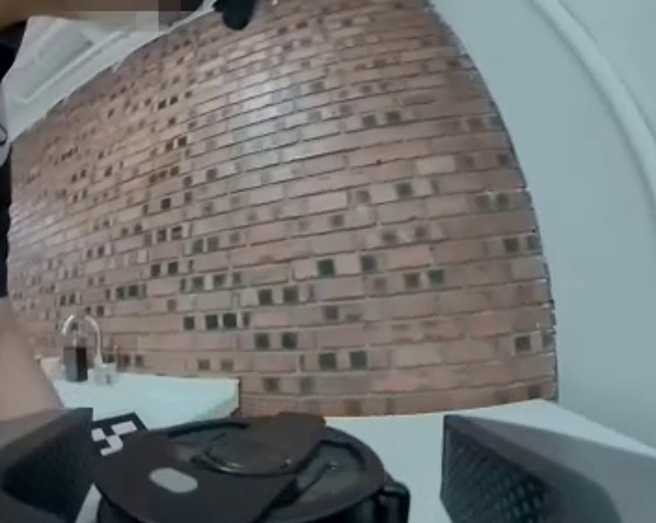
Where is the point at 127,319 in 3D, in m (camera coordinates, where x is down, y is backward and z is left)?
(0.194, -0.792, 0.674)

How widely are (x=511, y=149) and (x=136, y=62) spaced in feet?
5.392

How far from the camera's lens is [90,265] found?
86.1cm

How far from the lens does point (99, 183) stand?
934 mm

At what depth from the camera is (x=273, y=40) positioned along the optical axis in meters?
0.931

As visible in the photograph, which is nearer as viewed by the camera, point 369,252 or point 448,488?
point 448,488

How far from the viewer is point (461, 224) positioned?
2.338 ft

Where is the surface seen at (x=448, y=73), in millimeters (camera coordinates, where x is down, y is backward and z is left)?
(-585, -803, -396)

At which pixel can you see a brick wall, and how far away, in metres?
[315, 183], 0.785 metres

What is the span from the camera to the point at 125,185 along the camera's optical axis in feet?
2.961

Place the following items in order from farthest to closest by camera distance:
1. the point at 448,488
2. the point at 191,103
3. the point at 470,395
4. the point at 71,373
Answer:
the point at 191,103 → the point at 71,373 → the point at 470,395 → the point at 448,488

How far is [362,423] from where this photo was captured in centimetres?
56.9

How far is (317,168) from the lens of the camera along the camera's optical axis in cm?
79.3

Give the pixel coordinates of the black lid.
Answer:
(239, 490)

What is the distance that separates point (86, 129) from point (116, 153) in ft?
1.272

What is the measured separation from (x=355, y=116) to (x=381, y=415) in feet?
2.692

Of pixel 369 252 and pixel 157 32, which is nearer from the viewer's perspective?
pixel 369 252

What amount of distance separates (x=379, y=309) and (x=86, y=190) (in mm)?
1270

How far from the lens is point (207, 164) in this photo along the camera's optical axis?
85.4 centimetres
